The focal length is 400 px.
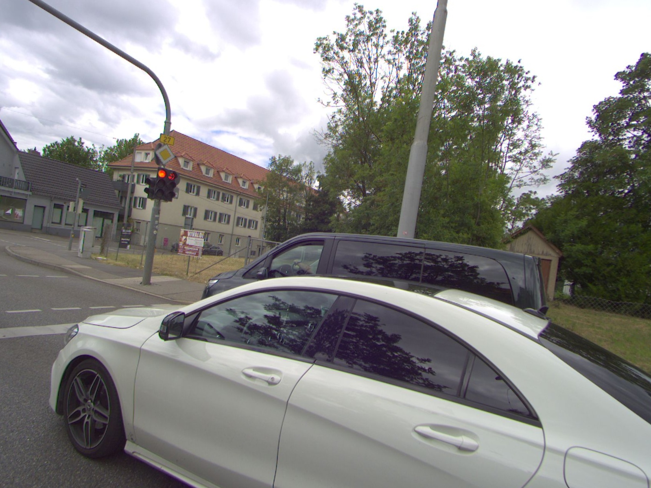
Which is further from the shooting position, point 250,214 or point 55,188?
point 250,214

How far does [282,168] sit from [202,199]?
15.8 meters

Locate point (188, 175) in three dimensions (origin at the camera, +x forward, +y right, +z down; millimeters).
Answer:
(50703, -17450, -8358)

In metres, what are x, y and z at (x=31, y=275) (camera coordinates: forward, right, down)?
(10.44, -7.89, 0.83)

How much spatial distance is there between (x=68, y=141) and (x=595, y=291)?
54525mm

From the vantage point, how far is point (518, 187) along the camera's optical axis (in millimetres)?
21699

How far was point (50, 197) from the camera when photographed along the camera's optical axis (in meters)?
36.7

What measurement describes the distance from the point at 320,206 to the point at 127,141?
35506 millimetres

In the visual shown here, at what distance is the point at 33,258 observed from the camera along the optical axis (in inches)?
531

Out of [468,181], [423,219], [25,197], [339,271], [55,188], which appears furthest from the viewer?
[55,188]

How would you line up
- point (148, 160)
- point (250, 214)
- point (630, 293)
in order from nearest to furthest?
point (630, 293) → point (148, 160) → point (250, 214)

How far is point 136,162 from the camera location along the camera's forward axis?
50465mm

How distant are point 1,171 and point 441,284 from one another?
47002 mm

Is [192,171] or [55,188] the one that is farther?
[192,171]

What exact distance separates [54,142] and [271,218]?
29635 millimetres

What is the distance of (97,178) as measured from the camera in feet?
143

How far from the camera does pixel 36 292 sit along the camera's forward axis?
26.7ft

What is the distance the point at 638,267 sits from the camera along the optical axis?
19504mm

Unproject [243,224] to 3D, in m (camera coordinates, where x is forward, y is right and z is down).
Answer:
(62.11, -12.78, -2.91)

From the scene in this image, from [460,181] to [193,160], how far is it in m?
46.0

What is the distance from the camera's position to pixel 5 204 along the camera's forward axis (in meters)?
37.4

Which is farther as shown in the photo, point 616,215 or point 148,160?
point 148,160

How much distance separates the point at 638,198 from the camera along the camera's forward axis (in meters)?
20.9
